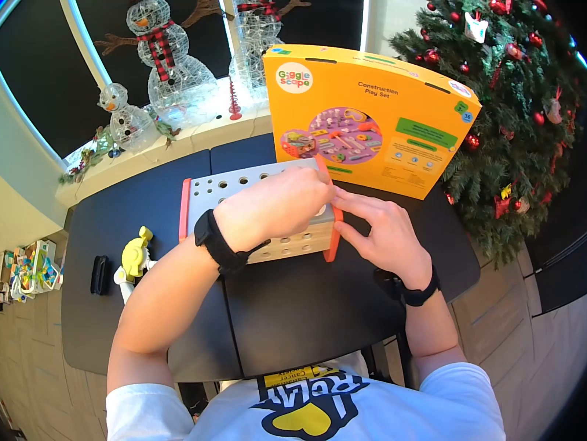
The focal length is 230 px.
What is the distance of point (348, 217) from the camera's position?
0.32m

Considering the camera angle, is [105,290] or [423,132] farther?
[105,290]

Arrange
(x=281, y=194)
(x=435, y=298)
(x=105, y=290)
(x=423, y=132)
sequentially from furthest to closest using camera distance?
(x=105, y=290) > (x=423, y=132) > (x=435, y=298) > (x=281, y=194)

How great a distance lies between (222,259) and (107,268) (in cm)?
49.5

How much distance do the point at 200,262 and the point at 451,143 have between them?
0.48 m

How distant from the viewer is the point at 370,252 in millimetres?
284

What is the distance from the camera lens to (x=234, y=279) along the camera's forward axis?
448 mm

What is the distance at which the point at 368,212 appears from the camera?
28.5 cm

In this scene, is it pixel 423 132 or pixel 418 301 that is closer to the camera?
pixel 418 301

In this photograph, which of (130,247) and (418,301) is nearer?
(418,301)

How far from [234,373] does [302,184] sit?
0.37m

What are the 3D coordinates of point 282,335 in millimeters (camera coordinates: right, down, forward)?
(-19, 229, 409)

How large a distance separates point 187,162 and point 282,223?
51.8 centimetres

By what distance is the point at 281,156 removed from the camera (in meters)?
0.52

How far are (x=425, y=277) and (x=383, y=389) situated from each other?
173 millimetres

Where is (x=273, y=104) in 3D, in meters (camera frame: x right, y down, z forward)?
(-0.036, -0.224, 0.393)

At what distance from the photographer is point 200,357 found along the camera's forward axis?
36.5 cm

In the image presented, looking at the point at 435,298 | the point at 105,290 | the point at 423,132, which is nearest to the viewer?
the point at 435,298

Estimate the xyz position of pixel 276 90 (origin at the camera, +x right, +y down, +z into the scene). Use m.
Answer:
(-0.027, -0.240, 0.367)

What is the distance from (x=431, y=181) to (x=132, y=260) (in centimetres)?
72.7

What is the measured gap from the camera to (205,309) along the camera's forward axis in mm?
411

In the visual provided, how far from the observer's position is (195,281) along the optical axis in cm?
20.8

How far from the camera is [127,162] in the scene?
119.7 centimetres
